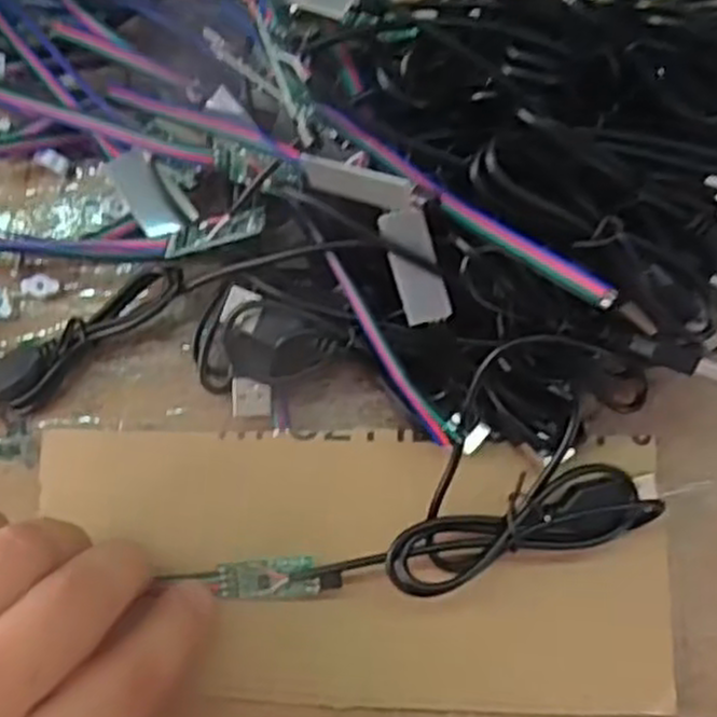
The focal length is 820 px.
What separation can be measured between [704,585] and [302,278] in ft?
0.522

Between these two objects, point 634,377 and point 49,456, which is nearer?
point 634,377

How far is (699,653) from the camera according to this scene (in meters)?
0.265

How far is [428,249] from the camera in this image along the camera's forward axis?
23.7 cm

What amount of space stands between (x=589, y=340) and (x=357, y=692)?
5.14 inches

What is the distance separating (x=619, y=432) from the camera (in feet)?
0.896

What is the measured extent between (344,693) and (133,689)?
0.074 m

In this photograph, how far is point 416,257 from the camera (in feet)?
0.783

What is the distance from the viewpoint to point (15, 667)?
7.78 inches

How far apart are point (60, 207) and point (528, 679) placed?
0.224 meters

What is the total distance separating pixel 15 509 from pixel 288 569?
96 mm

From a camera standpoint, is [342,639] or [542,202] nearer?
[542,202]

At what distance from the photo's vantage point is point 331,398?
0.915 ft

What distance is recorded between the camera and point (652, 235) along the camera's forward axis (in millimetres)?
230

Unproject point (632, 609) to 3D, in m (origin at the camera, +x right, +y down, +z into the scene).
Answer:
(0.084, 0.078, 0.267)

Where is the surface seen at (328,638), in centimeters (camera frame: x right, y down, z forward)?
(-1.0, 8.9, 26.2)

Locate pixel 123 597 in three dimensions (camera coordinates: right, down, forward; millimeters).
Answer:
(-66, 67, 225)

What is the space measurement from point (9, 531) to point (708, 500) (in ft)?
0.694

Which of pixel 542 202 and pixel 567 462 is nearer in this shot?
pixel 542 202

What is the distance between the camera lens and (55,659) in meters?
0.205

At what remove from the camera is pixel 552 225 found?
22.8 cm
